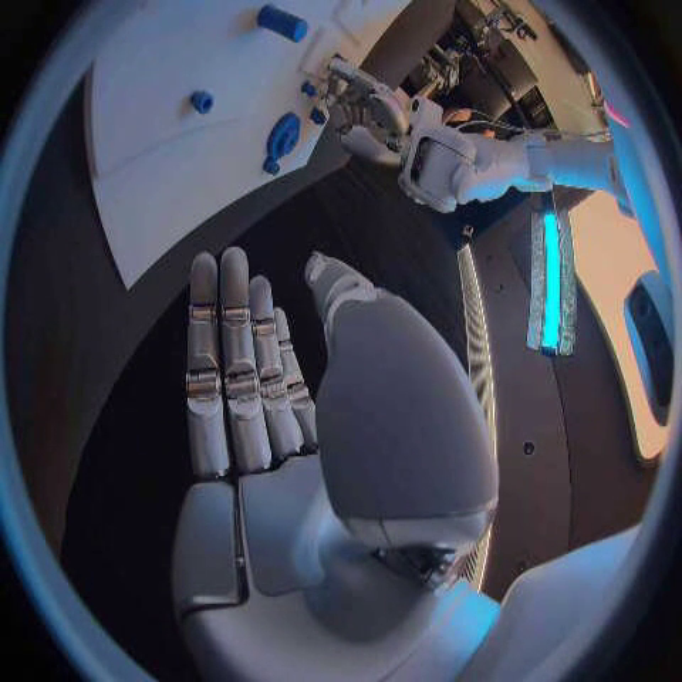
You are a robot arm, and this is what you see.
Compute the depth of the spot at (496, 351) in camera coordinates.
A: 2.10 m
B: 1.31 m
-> B
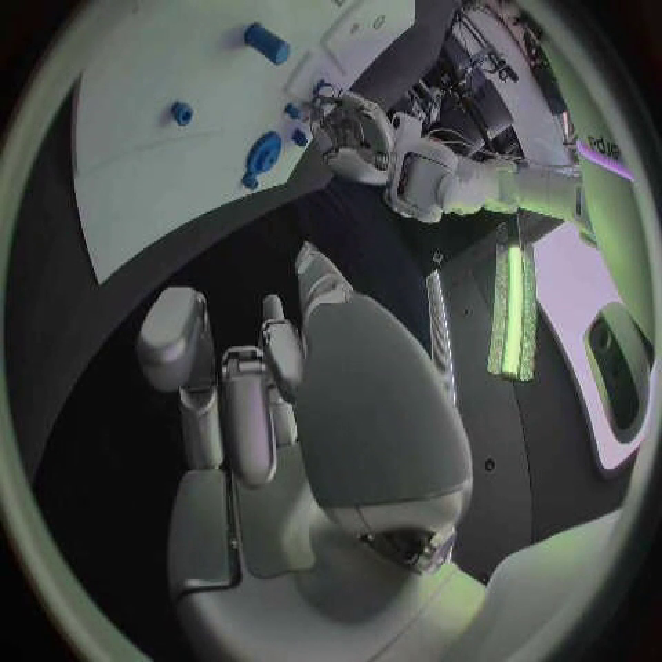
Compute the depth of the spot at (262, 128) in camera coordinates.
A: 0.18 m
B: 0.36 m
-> A
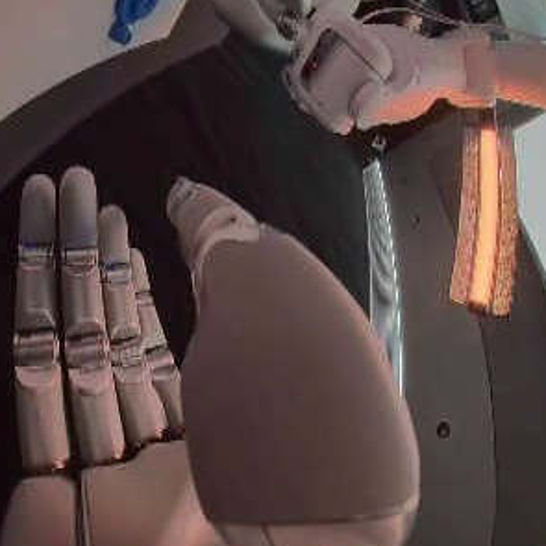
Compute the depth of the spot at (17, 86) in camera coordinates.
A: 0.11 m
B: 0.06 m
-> A
